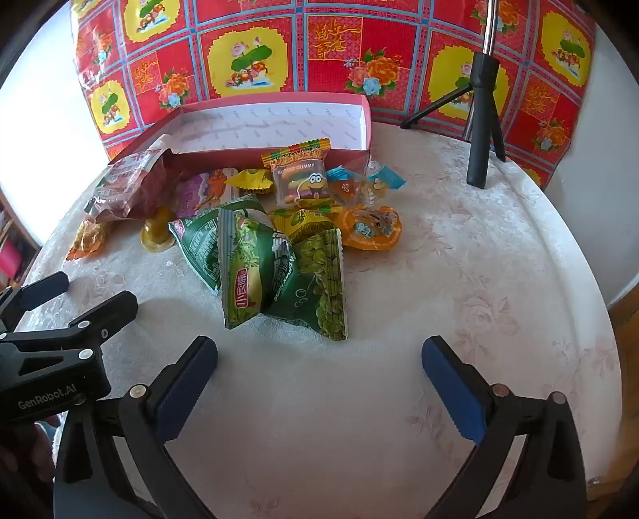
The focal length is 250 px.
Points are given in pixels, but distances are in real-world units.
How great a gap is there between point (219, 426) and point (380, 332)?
0.09m

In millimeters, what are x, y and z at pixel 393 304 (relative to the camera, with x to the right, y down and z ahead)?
(38, 20, 126)

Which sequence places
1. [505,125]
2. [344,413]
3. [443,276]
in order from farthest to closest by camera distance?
1. [505,125]
2. [443,276]
3. [344,413]

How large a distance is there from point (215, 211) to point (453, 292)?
0.469 feet

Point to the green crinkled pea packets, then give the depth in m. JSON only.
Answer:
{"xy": [280, 268], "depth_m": 0.097}

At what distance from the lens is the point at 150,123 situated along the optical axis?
0.29 m

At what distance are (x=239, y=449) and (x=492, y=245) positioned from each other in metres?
0.20

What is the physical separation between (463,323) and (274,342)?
10.2 centimetres

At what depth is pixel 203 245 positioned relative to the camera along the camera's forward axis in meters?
0.11

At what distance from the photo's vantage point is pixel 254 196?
0.14 meters

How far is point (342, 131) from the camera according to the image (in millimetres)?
244

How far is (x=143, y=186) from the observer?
0.12 meters

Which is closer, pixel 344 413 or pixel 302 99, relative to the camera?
pixel 344 413

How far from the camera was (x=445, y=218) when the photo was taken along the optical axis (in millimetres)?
168

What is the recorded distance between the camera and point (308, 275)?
10.0 cm

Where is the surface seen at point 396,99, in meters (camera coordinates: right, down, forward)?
(0.098, -0.218, 0.253)

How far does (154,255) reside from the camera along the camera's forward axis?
0.14m

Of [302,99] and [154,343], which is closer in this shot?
[154,343]

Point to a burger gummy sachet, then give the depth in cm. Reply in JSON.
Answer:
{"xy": [300, 176], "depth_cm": 14.9}
